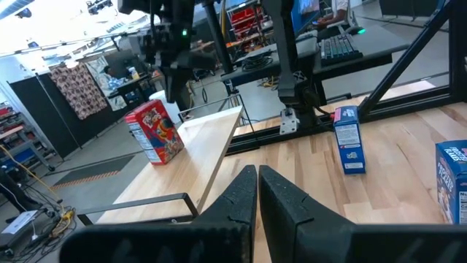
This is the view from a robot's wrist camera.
Would nudging the camera rightward bring the blue cereal box near (x=451, y=150) closer to the middle of the view?
A: yes
B: no
Answer:
A
In a per-half count of items, which half's total, left or right, does the red box near (x=153, y=128) add to?
A: left
B: right
Answer:
A
